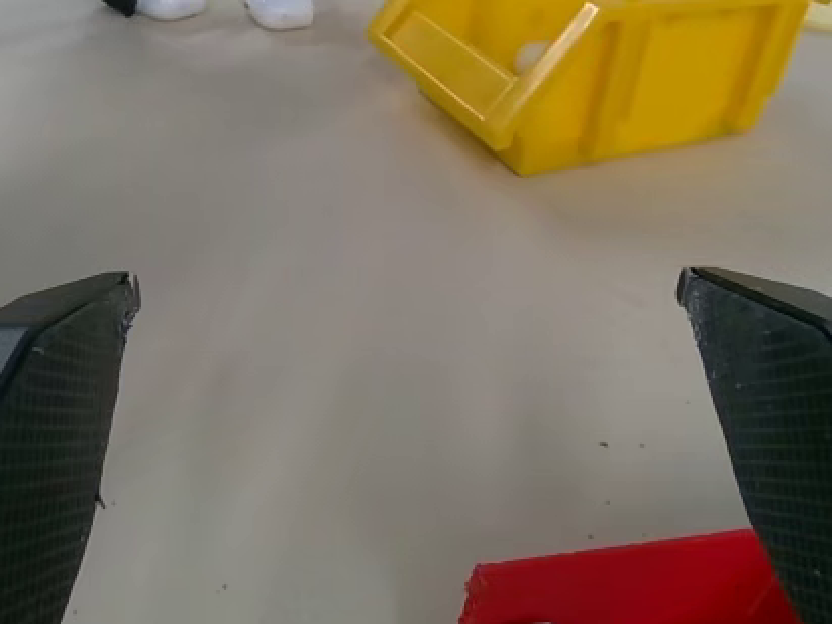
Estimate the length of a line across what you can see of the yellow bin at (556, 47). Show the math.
Physical span ≈ 19.6 cm
Edge pixels: (391, 54), (795, 38)
Apparent span = √((795 - 391)² + (54 - 38)²) = 404 px
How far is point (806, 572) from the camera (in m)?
0.074
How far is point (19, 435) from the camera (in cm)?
6.8
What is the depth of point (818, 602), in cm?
7.3
